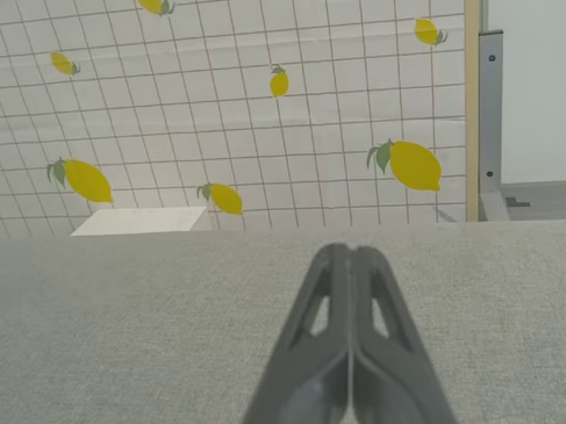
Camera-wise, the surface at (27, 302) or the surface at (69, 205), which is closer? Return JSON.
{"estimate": "surface at (27, 302)"}
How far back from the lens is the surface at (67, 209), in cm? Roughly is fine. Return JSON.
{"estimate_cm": 106}
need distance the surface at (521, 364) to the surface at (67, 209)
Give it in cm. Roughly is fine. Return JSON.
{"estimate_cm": 94}
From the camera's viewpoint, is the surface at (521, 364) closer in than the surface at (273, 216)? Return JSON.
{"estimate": true}
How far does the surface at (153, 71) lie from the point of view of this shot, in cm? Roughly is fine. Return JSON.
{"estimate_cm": 90}
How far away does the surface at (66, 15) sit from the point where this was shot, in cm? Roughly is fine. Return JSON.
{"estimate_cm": 89}
